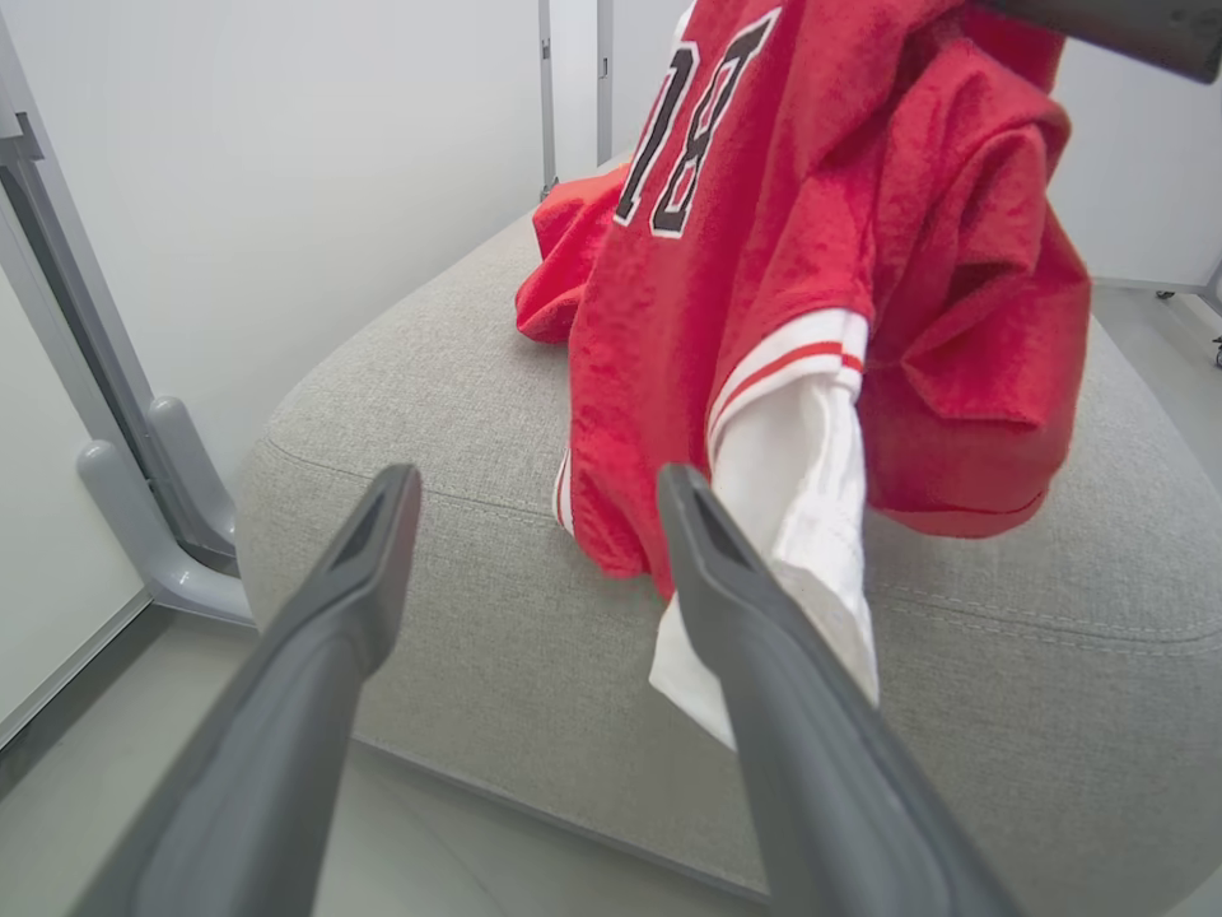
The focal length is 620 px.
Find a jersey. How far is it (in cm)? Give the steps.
Position in the image: (763, 255)
Edge pixels: (569, 373), (1082, 373)
Span in pixels = 1082 - 569 = 513 px
True span: about 15.7 cm
Depth = focal length * true span / span in pixels = 620 * 15.7 / 513 = 19.0 cm
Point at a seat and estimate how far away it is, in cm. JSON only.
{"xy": [456, 422], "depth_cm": 34.3}
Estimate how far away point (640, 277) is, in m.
0.220
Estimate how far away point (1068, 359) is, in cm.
15.4
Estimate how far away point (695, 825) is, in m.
0.328
